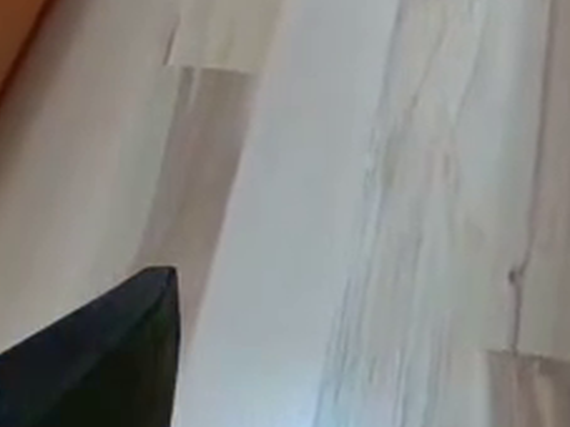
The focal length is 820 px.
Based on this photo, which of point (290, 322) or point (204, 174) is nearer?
point (290, 322)

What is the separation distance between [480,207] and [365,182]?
0.126 ft

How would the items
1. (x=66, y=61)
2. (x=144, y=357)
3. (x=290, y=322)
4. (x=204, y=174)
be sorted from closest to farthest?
(x=144, y=357)
(x=290, y=322)
(x=204, y=174)
(x=66, y=61)

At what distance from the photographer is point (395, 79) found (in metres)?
0.28

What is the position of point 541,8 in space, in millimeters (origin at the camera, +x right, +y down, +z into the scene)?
(90, -72, 279)

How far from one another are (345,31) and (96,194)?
106 mm

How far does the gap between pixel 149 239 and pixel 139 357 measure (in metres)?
0.19

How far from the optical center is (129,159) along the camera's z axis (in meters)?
0.29

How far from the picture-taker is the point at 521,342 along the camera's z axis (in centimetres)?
24.1

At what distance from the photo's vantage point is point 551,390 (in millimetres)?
235

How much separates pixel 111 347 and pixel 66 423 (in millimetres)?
12

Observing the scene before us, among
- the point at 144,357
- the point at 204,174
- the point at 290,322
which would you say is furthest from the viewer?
the point at 204,174

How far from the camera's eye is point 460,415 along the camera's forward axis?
23.8 cm

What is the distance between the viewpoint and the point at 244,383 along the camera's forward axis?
25.4 centimetres

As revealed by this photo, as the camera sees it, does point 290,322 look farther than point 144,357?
Yes

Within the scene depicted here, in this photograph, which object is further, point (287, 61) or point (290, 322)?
point (287, 61)

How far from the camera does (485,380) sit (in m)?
0.24

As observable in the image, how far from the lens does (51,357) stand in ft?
0.26

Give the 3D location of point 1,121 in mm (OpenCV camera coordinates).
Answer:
(-107, -35, 308)

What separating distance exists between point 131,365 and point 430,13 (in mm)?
229

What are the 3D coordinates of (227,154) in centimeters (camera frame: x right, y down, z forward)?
(-2.0, -2.1, 28.3)

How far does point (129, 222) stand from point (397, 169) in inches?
3.68

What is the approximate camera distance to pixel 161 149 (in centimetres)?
29.0
